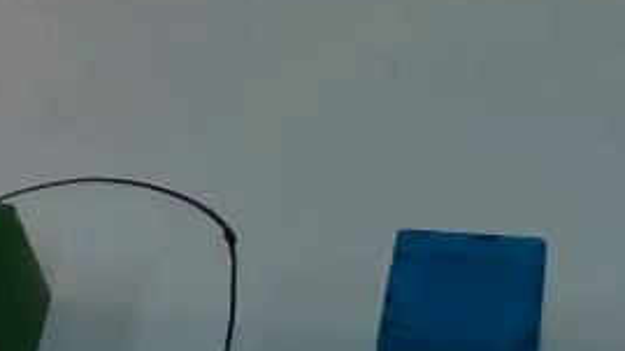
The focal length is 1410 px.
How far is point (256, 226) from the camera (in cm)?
53.9
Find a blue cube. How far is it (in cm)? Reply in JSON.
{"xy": [463, 301], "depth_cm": 44.1}
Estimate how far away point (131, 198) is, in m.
0.553
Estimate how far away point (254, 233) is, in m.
0.537
